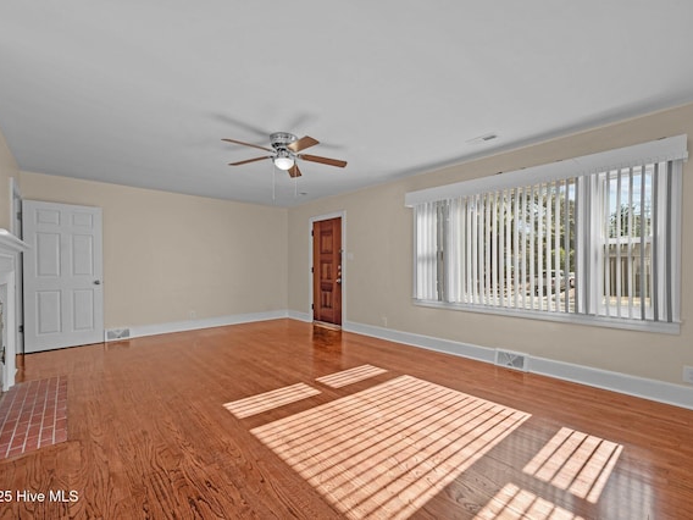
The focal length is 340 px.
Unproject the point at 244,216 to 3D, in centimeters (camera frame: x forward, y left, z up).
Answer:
(726, 212, 91)

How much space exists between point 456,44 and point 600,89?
4.48ft

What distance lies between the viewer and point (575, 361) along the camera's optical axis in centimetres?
344

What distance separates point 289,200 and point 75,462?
17.8 feet

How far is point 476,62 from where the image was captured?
225 centimetres

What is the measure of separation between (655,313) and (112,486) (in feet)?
13.7

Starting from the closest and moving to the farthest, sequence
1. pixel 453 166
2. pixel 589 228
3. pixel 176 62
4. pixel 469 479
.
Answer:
pixel 469 479 → pixel 176 62 → pixel 589 228 → pixel 453 166

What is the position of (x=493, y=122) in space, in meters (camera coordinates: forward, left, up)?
(3.19, -1.39, 1.29)

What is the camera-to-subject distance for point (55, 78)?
250 centimetres

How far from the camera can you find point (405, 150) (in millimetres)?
4029

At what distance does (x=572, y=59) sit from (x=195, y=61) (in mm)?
2452

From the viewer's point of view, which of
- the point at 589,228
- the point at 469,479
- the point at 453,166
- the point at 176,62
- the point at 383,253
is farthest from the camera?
the point at 383,253

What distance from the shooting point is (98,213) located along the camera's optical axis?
545 cm

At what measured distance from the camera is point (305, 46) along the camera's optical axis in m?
2.11

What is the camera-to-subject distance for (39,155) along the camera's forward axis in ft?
13.9

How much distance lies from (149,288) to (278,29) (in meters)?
5.39

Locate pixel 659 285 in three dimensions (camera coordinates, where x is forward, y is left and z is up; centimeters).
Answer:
(291, -274, -22)

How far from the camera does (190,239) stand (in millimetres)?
6539

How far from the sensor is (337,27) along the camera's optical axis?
6.36ft

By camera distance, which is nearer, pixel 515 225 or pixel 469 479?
pixel 469 479

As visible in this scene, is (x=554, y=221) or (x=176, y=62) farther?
(x=554, y=221)

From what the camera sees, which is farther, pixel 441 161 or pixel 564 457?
pixel 441 161

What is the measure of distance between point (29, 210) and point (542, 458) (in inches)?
257
